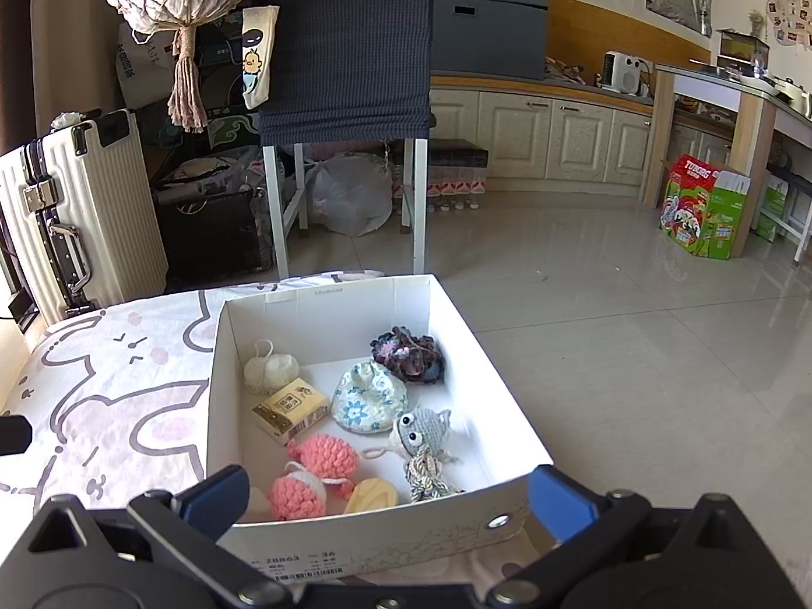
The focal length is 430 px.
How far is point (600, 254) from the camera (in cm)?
128.2
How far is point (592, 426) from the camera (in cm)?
71.8
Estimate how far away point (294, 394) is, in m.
0.49
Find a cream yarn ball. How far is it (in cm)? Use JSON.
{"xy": [270, 369], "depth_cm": 50.5}
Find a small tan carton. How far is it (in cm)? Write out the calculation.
Position in the image: (291, 410)
Edges: (264, 429), (319, 391)
Size in pixels = √((319 - 264)² + (429 - 391)²) = 67 px
Physical size ≈ 7.8 cm
Distance from the camera = focal length × physical size / size in pixels = 430 × 7.8 / 67 = 50.1 cm
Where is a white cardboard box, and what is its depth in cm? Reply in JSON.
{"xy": [384, 531], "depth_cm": 30.0}
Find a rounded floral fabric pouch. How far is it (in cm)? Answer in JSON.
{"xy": [369, 398], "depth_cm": 49.1}
